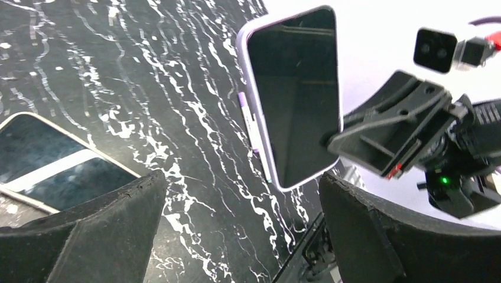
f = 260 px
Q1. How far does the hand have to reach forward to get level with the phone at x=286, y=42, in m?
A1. Approximately 0.075 m.

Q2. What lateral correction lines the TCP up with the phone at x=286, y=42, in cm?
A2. Right: 2.9 cm.

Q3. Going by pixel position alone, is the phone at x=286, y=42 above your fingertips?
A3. Yes.

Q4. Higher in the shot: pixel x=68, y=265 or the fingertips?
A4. The fingertips.

